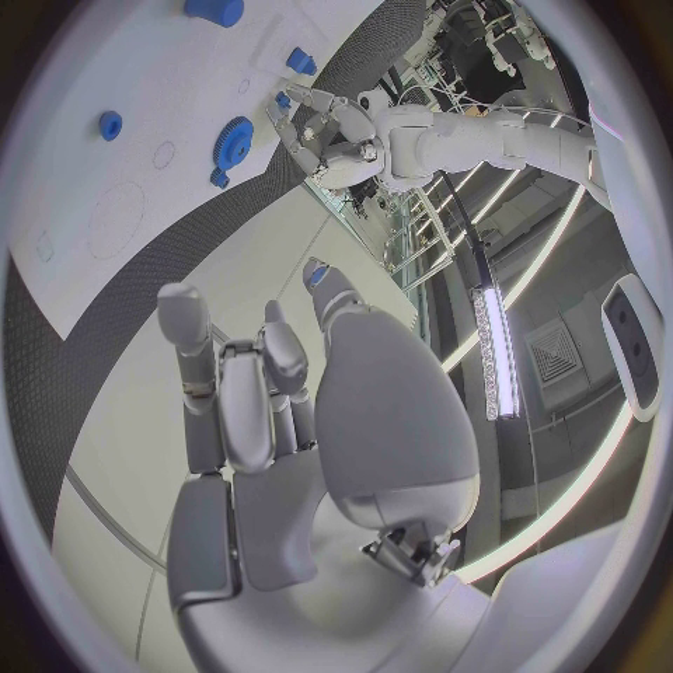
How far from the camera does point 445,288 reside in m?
2.892

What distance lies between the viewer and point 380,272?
139.7 centimetres

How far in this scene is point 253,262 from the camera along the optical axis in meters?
1.025

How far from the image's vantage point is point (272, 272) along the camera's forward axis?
3.558 feet

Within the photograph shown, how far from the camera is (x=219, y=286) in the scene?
0.937 m

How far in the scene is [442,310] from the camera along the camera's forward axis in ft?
9.312

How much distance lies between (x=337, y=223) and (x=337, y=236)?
7.3 centimetres

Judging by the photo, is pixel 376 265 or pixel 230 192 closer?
pixel 230 192

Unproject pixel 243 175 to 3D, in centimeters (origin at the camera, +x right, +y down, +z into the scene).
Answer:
(-14.8, -21.7, 25.9)

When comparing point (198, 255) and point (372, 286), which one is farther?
point (372, 286)

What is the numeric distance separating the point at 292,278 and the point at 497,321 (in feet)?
3.510

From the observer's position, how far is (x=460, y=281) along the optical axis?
2.627 meters

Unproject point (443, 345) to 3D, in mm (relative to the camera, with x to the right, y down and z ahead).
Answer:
(1769, 134, 2647)

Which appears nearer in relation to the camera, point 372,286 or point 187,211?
point 187,211

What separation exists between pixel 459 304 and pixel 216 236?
10.554ft

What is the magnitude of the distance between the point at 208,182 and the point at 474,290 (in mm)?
809

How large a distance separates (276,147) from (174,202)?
0.223 m

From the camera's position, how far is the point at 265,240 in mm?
1051

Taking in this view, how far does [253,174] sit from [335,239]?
1030mm

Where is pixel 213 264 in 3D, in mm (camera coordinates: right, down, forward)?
(-644, -312, 902)

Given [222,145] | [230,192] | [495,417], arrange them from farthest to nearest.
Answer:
[495,417] → [230,192] → [222,145]

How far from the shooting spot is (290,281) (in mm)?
1145

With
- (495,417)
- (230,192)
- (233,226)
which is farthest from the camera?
(495,417)
